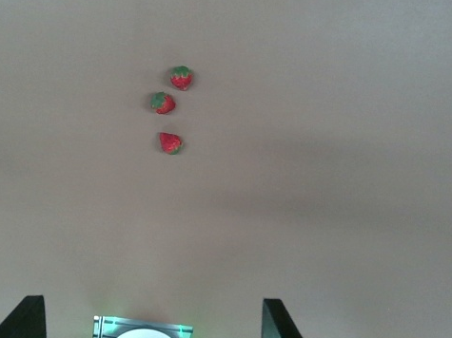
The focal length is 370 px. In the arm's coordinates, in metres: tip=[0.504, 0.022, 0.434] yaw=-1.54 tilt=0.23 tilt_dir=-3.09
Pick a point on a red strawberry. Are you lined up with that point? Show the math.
Red strawberry: pixel (163, 103)
Where the gripper would land: (169, 113)
Gap right in the image ~ -0.009 m
Gap up in the image ~ 0.020 m
Image right, in the arm's axes = (cos(yaw), sin(yaw)) = (cos(-1.54), sin(-1.54)) = (0.031, -1.000)
Image up, in the arm's axes = (-sin(yaw), cos(yaw)) = (1.000, 0.031)
Move = gap right * image right + gap up * image up = -0.009 * (0.031, -1.000) + 0.020 * (1.000, 0.031) = (0.020, 0.010) m
Goal = tip + move = (0.504, 0.022) + (0.020, 0.010) = (0.524, 0.032) m
Distance to move = sqrt(0.020**2 + 0.010**2) = 0.022 m
Lined up (within 0.02 m)? 0.022 >= 0.02, so no
